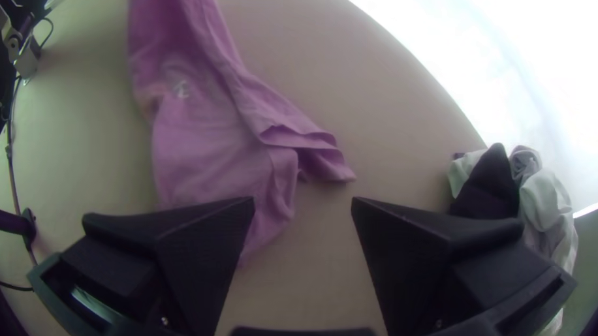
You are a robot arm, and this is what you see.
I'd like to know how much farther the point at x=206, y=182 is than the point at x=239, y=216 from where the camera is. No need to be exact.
3 inches
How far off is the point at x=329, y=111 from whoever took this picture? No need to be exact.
11 inches
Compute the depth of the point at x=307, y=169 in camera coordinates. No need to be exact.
10 inches
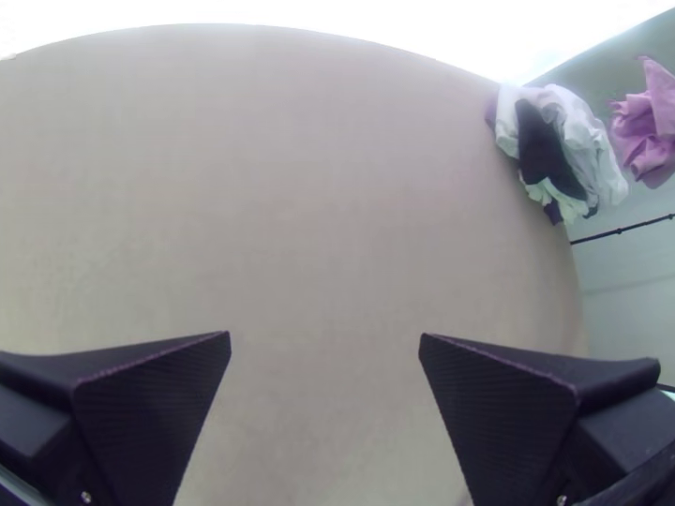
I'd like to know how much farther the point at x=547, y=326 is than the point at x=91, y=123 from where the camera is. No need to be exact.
12 inches
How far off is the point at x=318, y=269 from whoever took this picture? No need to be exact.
12 inches
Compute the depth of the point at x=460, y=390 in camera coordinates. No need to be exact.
3 inches
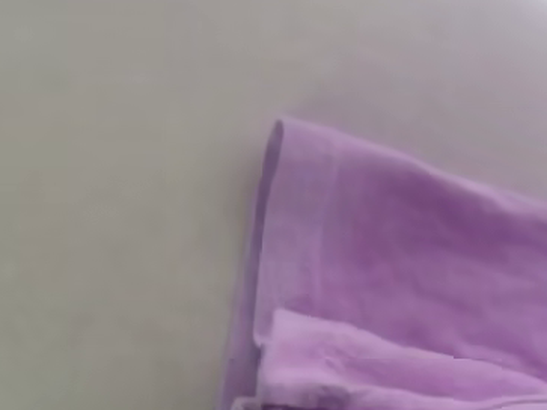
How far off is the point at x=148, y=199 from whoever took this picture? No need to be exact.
8 inches
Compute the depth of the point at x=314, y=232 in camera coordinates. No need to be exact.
8 inches
